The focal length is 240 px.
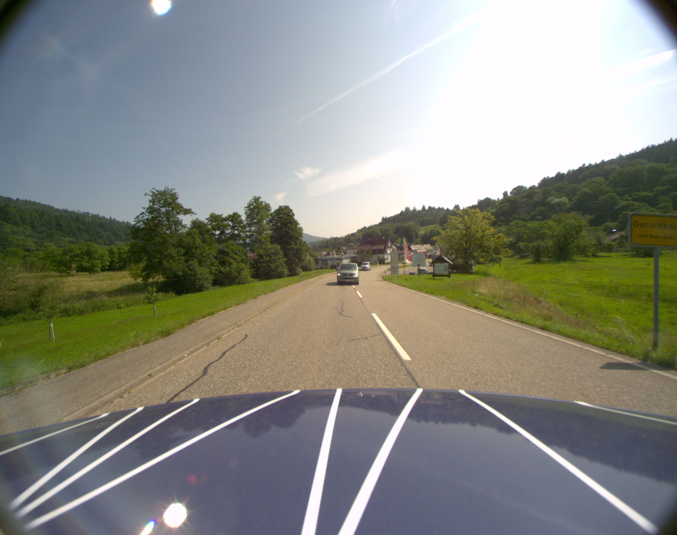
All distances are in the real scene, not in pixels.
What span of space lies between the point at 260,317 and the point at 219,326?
140 centimetres

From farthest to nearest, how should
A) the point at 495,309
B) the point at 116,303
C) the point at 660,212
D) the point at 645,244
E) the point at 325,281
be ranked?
the point at 660,212, the point at 116,303, the point at 325,281, the point at 495,309, the point at 645,244

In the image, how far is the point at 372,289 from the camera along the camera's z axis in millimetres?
17359

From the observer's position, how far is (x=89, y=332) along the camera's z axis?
1582cm

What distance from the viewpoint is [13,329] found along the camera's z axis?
20.1 meters

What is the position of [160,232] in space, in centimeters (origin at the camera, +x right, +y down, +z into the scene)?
(-3025, -629, 4018)

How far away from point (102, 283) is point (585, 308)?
237 ft

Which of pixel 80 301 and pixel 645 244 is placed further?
pixel 80 301

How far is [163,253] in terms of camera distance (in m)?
38.4

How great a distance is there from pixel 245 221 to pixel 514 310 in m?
57.4

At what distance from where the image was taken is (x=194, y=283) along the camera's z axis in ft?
132

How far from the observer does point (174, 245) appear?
1585 inches

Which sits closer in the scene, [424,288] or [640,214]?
[424,288]

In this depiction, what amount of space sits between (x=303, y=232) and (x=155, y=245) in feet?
152

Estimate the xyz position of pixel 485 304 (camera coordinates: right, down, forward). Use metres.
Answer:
(5.92, 1.40, 9.68)

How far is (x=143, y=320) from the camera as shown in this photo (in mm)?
19266

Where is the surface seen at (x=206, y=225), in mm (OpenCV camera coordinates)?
(-28990, -9646, 51623)

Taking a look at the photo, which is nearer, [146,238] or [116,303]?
[116,303]

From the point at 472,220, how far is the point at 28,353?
154 ft

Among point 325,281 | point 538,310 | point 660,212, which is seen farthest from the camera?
point 660,212

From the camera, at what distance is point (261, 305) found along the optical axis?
10.4 metres

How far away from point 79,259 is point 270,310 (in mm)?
96969

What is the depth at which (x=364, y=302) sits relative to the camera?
11.1 meters
